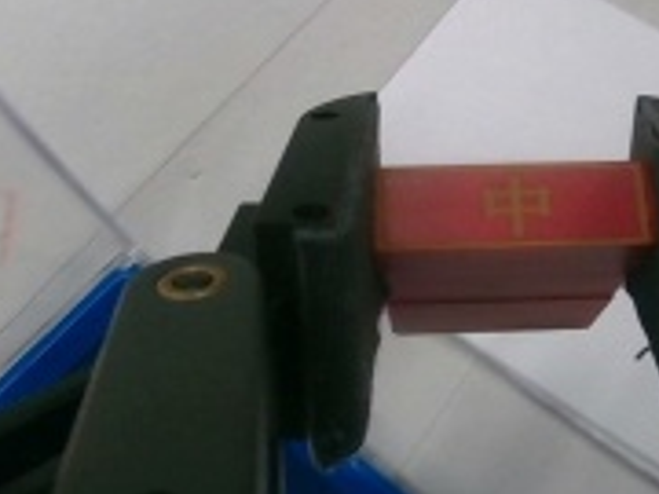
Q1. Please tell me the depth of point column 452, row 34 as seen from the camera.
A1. 21.4 centimetres or so.

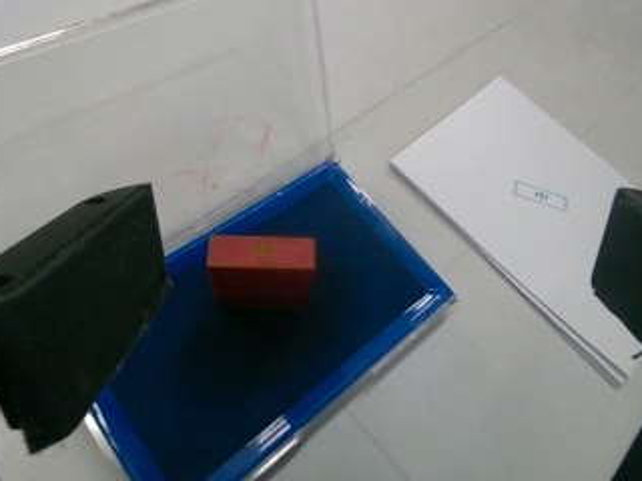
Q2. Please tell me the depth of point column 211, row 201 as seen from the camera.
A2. 20.3 centimetres or so.

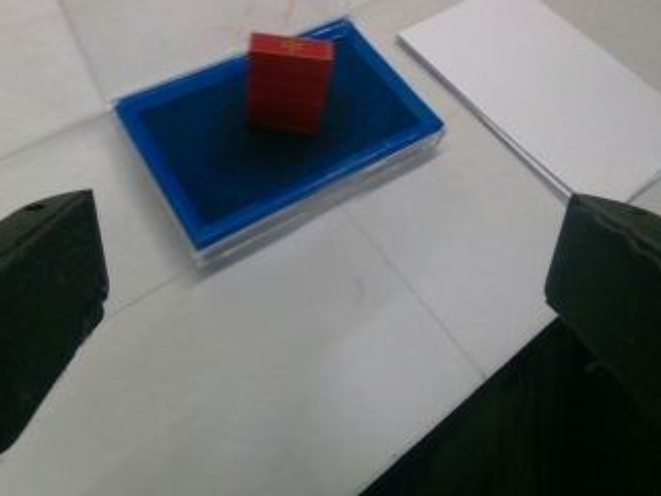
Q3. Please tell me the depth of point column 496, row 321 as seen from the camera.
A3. 19.8 centimetres or so.

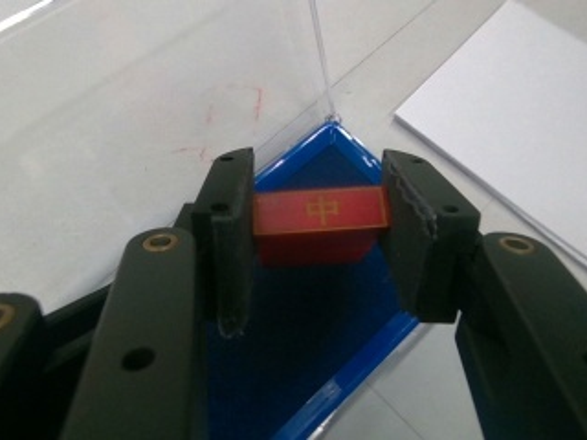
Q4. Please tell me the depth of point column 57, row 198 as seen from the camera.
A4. 17.0 centimetres or so.

